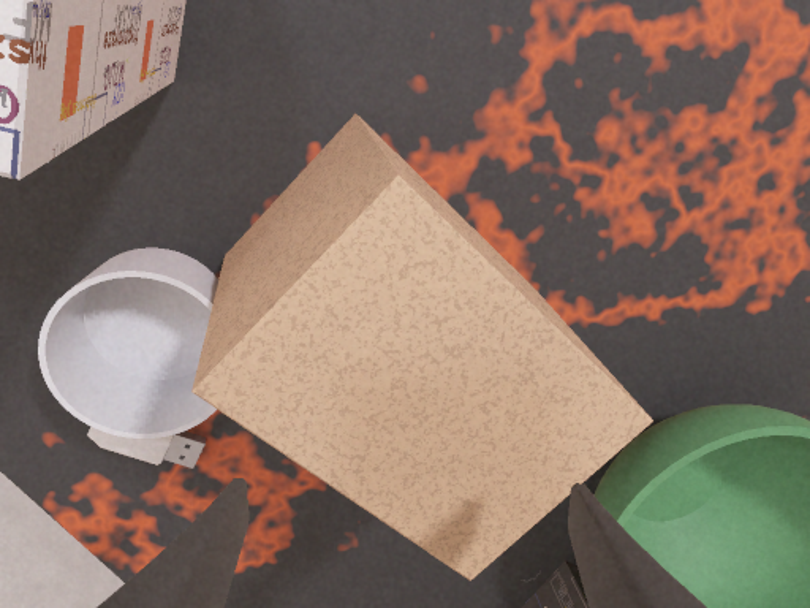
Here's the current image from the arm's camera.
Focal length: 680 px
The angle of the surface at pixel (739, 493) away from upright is 51°.
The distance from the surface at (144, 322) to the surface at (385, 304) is 12 cm.
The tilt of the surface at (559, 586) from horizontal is 90°.
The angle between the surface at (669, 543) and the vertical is 50°.
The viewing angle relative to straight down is 25°.
